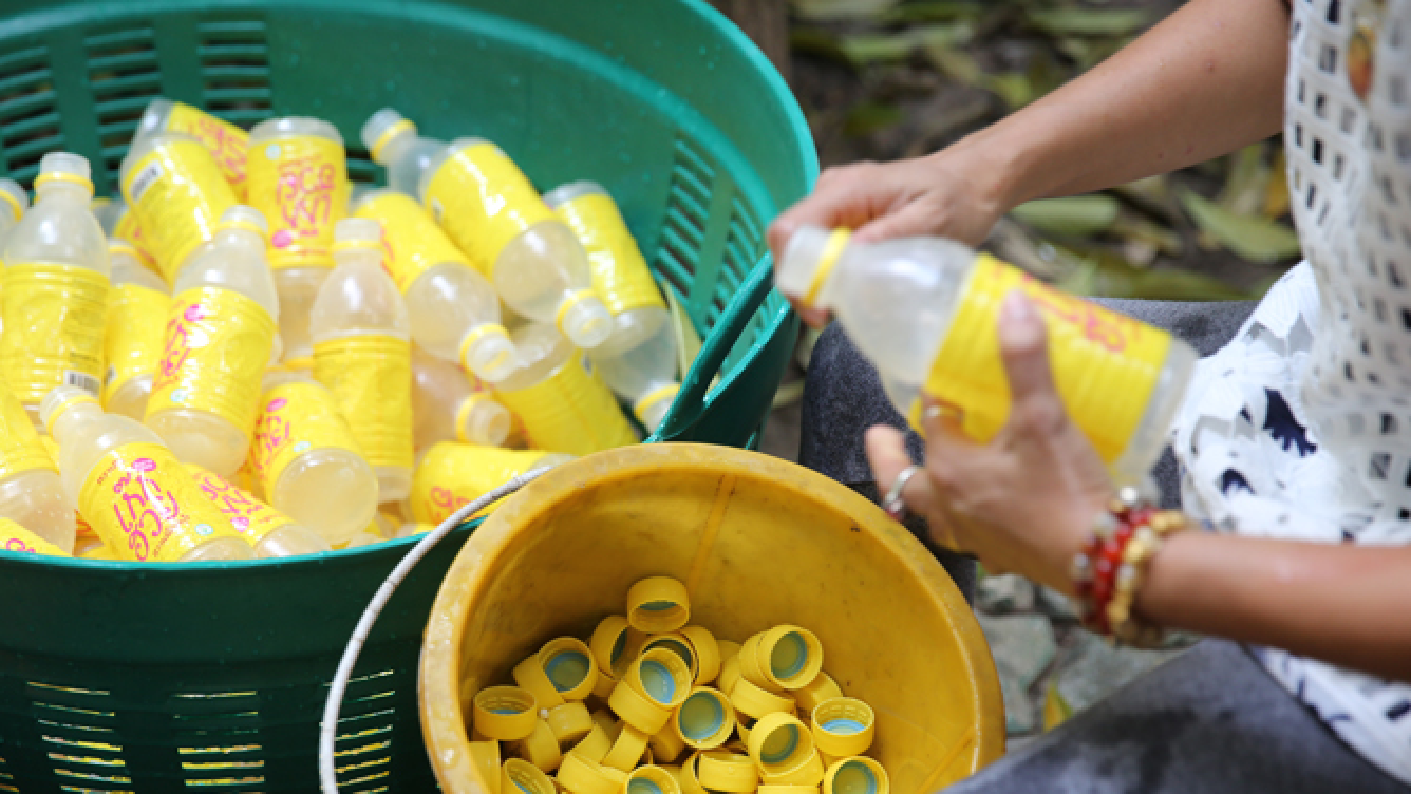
range to the bottle with yellow label near (962,353): 72.9 cm
the yellow bottle label near (1078,360) observed depth: 72.9 cm
the pile of yellow caps near (676,759) rearward offset from point (1317,605): 36.3 cm
more distant: point (167,229) or point (1259,110): point (167,229)
distance camera to point (636,205): 130.6 cm
